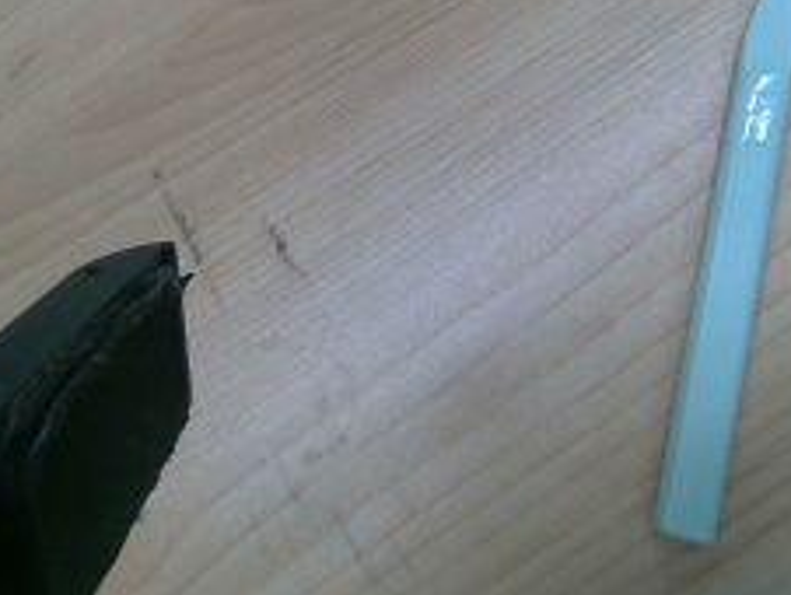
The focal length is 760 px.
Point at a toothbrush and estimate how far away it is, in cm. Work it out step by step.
Position in the image: (722, 330)
Endpoints: (720, 171), (775, 181)
Size in pixels = √((775 − 720)² + (181 − 171)²) = 56 px
Physical size ≈ 1.2 cm
Depth = focal length × physical size ÷ size in pixels = 760 × 1.2 ÷ 56 = 16.3 cm
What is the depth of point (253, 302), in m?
0.192
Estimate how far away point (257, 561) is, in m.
0.181
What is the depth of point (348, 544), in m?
0.176
